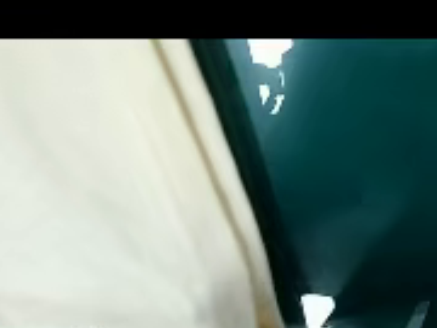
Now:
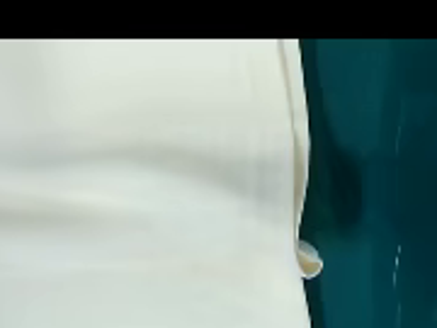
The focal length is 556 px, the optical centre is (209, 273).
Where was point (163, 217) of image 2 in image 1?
out of view
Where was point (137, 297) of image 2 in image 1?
out of view
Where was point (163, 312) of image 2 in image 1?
out of view
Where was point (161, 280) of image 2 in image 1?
out of view
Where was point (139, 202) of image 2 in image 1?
out of view
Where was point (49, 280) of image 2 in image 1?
out of view
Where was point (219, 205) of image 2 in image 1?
out of view
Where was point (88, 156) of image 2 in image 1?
out of view
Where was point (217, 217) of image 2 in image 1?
out of view
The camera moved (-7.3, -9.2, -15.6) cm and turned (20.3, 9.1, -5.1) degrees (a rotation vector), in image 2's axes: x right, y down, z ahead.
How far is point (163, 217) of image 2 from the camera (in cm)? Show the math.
In image 1: out of view, so can't triangulate
Depth ~ 25.8 cm
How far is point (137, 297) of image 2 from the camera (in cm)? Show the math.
In image 1: out of view, so can't triangulate
Depth ~ 28.3 cm
